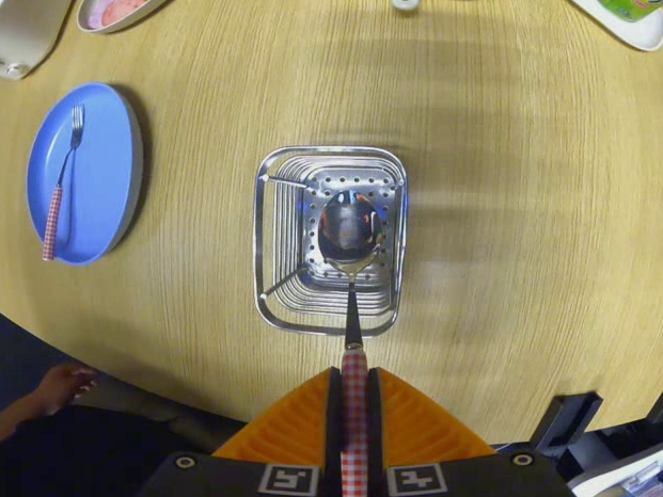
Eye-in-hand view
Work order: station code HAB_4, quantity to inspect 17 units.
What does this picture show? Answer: A gripper with orange fingers holds a spoon with a red-and-white checked handle over a metal wire basket on a wooden table, with a fork on a blue plate to the left.
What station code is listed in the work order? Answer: HAB_4
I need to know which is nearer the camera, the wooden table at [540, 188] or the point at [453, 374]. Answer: the wooden table at [540, 188]
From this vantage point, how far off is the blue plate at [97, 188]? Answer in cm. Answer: ~30.3 cm
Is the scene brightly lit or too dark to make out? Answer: Brightly lit
